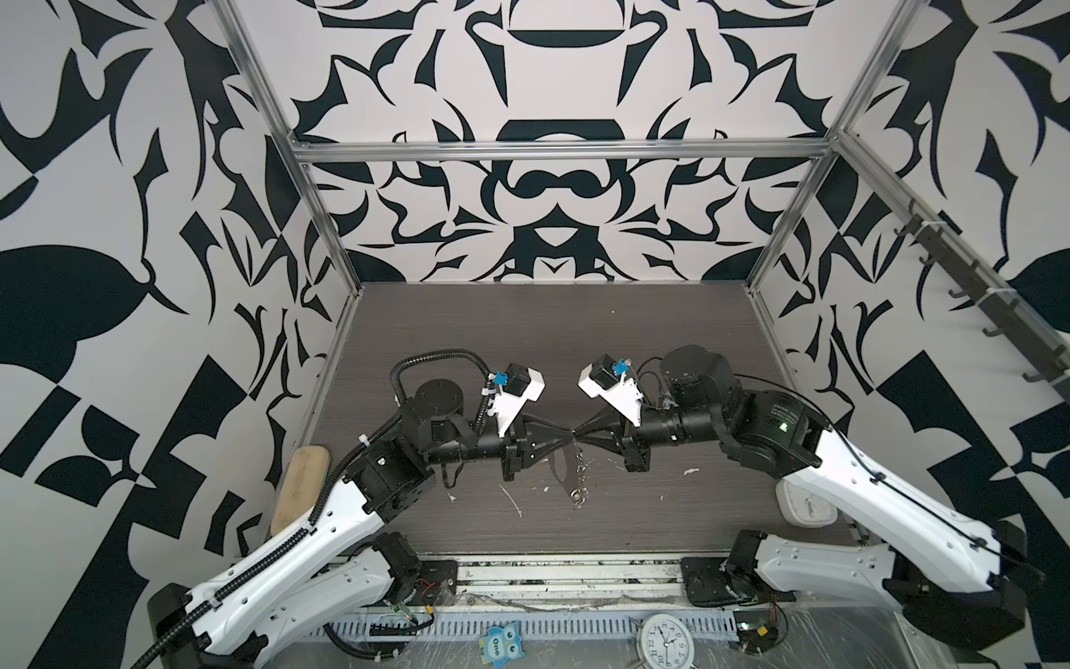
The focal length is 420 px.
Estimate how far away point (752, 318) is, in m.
1.191
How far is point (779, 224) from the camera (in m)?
1.113
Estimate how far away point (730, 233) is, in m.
1.153
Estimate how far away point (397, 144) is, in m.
0.953
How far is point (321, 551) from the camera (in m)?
0.444
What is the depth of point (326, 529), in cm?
45.4
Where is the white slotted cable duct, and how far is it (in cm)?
(534, 625), 71.4 cm
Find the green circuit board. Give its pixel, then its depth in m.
(757, 630), 0.710 m
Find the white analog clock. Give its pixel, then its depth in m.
(664, 640), 0.667 m
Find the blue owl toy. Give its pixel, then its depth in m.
(502, 645), 0.679 m
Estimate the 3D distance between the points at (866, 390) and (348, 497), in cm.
96.0
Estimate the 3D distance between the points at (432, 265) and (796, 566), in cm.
105.4
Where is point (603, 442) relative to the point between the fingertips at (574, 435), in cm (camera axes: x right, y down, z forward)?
3.8, 0.4, -1.9
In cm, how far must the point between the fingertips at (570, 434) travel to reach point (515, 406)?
11.1
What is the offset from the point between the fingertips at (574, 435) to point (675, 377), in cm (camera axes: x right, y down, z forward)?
9.9, -9.9, -13.4
